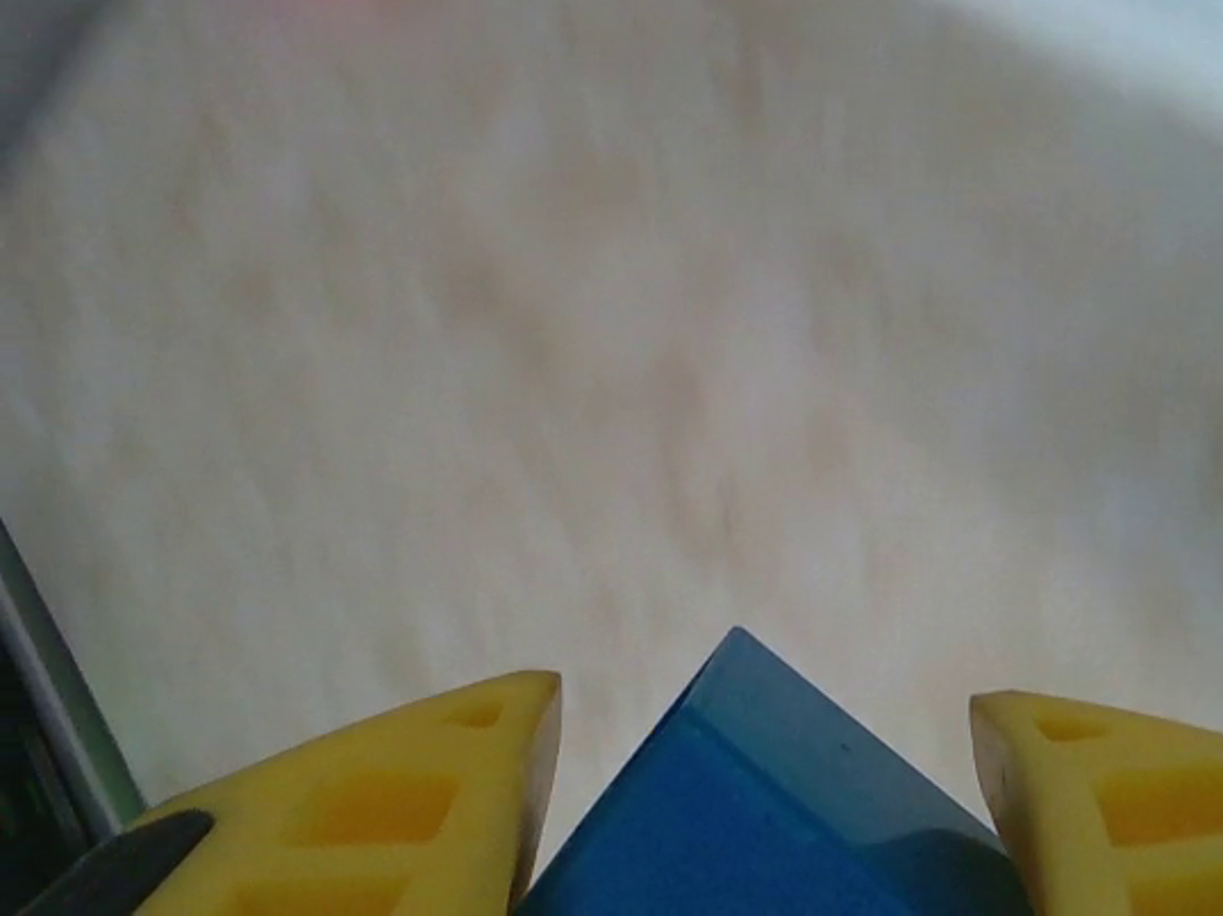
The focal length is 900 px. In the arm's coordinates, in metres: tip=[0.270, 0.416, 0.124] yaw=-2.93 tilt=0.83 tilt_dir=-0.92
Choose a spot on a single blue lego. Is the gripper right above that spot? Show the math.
Single blue lego: at (751, 814)
Where the gripper would land: (733, 718)
Error right in the picture ≈ 0.010 m
Error up in the picture ≈ -0.005 m
Picture right, in the arm's axes = (cos(yaw), sin(yaw)) = (cos(-2.93), sin(-2.93)) = (-0.978, -0.210)
Picture up, in the arm's axes = (-sin(yaw), cos(yaw)) = (0.210, -0.978)
Move = error right × picture right + error up × picture up = 0.010 × (-0.978, -0.210) + (-0.005) × (0.210, -0.978) = (-0.011, 0.003) m
Target = tip + move = (0.270, 0.416) + (-0.011, 0.003) = (0.259, 0.419) m
Distance to move = √((-0.011)² + 0.003²) = 0.011 m
Lined up (within 0.02 m)? 0.011 < 0.02, so yes
